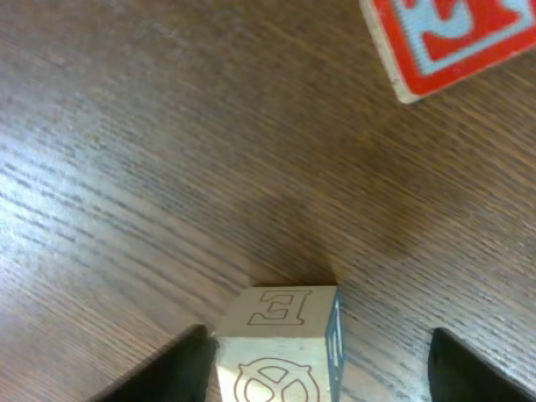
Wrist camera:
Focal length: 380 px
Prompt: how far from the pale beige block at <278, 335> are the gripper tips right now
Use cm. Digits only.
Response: 1.0

